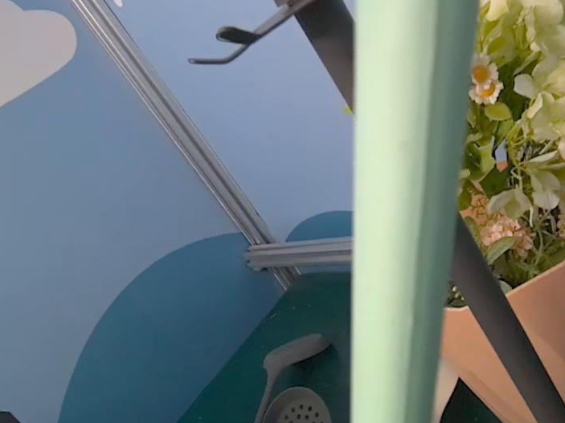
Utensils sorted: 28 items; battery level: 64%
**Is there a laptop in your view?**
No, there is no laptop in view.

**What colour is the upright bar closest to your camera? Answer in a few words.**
Pale mint green

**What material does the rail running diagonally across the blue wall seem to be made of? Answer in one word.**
Metal

**What's the range from the camera to the surface at 109,360?**
35.3 inches

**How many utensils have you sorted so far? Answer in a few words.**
28 items

**From the camera, how far is the surface at 39,398?**
33.2 inches

**Of the two, the surface at 139,0 and the handle at pixel 402,166, which is closest to the camera?**
the handle at pixel 402,166

